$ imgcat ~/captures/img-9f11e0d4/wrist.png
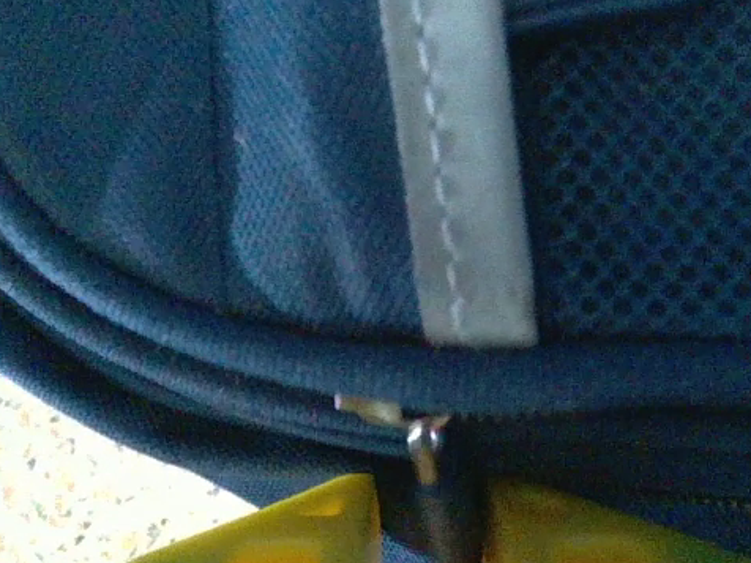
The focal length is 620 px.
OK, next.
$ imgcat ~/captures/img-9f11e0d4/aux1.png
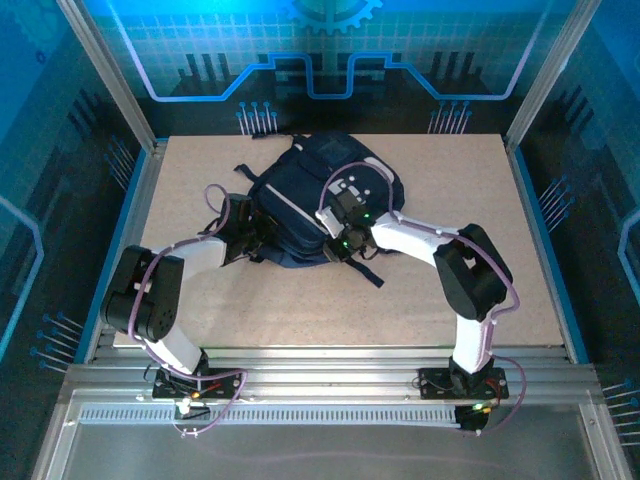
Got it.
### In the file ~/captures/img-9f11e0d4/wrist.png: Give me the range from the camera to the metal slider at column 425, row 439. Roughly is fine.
0.07 meters

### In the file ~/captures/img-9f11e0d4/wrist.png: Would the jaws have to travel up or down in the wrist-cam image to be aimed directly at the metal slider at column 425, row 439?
Up

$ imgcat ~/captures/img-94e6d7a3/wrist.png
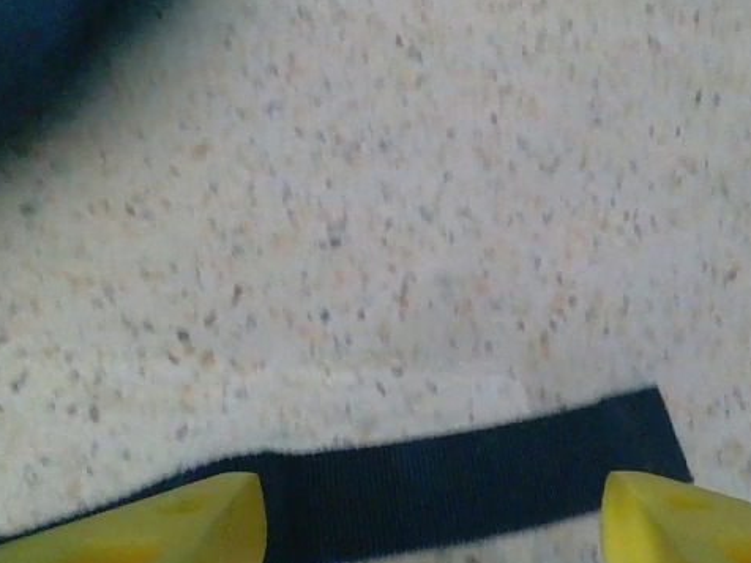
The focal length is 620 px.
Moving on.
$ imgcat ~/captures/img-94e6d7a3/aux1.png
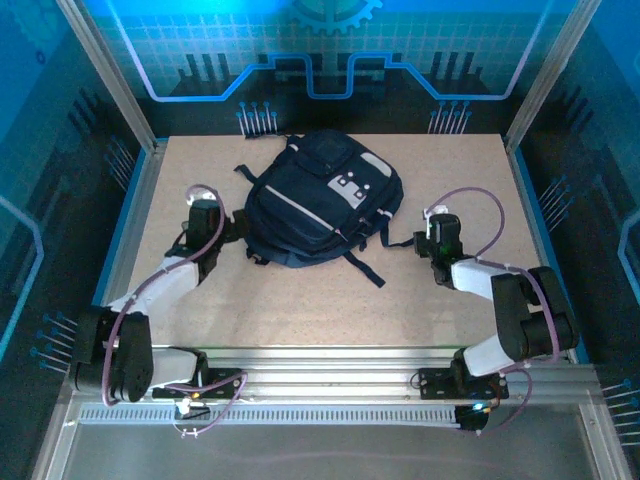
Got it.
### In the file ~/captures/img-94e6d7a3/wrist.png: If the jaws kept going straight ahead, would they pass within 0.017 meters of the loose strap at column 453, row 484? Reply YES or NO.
NO

